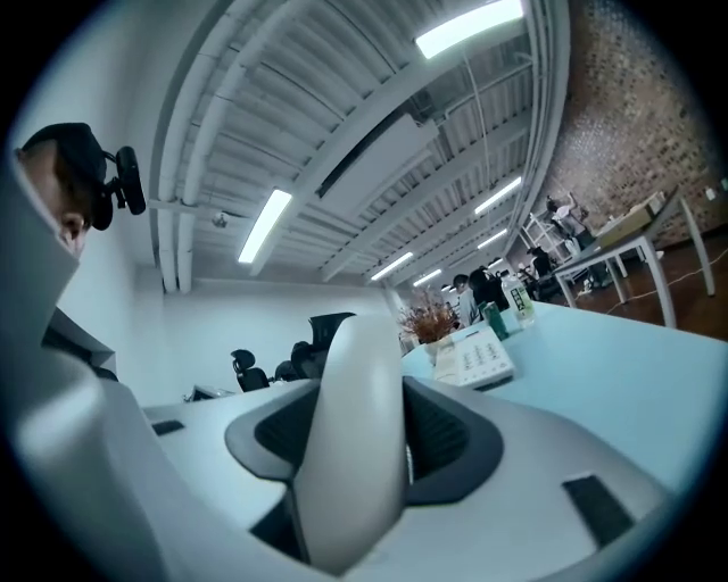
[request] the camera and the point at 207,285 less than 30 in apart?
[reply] Nope.
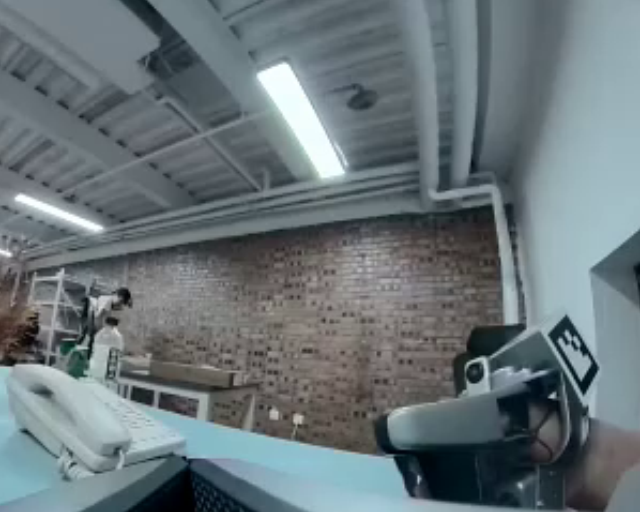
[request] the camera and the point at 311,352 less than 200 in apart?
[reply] Yep.
